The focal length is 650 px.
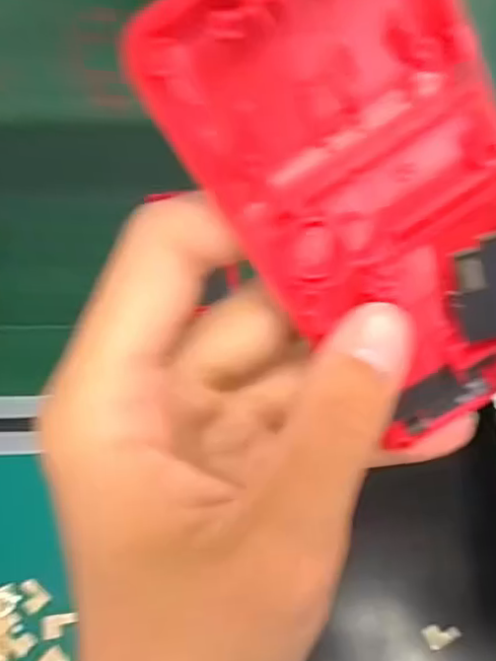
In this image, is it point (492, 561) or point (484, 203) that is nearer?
point (484, 203)

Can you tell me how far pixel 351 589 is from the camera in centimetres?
52.5

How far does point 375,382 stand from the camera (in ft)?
0.494

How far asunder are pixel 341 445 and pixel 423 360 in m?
0.042

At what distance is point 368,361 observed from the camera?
0.495 feet

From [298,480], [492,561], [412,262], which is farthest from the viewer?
[492,561]

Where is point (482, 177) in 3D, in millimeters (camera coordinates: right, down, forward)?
(54, -34, 150)

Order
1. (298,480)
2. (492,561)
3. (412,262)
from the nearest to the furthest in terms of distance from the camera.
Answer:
1. (298,480)
2. (412,262)
3. (492,561)

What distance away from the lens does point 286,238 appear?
0.152 metres

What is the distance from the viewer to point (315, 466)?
0.459 feet

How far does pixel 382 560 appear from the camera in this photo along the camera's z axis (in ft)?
1.724

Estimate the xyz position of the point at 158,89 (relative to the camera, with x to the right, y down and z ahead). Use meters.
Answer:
(-0.016, -0.045, 0.139)

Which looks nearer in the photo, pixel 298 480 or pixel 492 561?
pixel 298 480

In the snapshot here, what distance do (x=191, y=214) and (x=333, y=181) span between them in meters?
0.033

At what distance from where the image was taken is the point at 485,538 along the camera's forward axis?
0.357 metres

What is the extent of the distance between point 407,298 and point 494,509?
229mm

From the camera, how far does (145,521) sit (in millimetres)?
145

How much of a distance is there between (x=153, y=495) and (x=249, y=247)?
0.196 ft

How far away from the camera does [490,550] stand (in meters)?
0.354

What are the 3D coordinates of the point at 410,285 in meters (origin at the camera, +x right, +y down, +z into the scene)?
(0.042, -0.011, 0.167)

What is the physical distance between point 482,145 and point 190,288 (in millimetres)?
73
